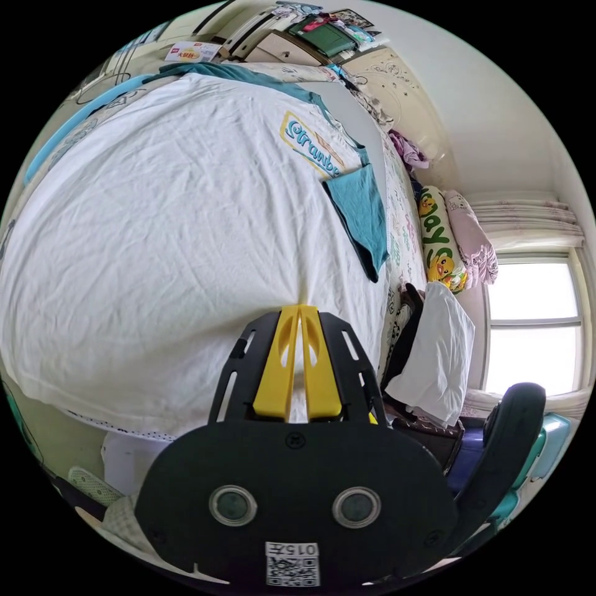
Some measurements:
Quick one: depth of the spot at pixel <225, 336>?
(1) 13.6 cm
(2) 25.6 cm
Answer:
1
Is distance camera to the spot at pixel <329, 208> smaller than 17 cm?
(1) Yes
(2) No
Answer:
2
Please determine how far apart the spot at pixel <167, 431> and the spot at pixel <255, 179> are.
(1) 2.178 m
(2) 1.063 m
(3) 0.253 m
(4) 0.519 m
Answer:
3
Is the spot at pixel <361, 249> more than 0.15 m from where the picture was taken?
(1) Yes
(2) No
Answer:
1
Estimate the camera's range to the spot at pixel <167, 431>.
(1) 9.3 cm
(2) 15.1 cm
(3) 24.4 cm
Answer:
1
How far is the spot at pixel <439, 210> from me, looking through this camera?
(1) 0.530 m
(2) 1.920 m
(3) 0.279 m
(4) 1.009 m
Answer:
4
